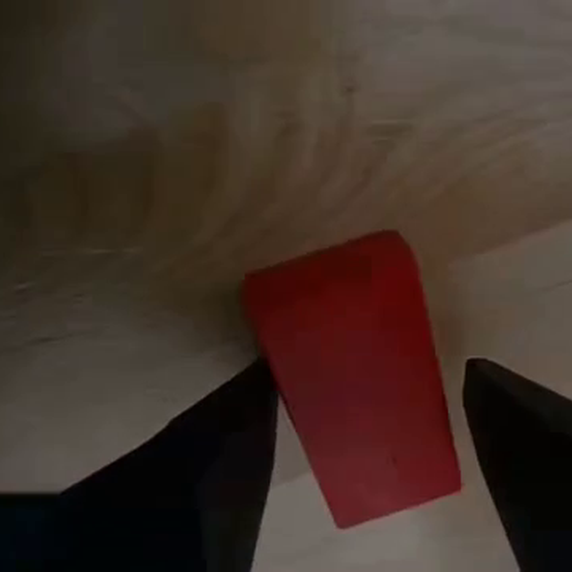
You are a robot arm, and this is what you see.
depth at the tabletop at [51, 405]: 9.8 centimetres.
Euclidean distance the red block at [358, 374] to the tabletop: 5.9 centimetres.
the red block width: 2.8 centimetres.
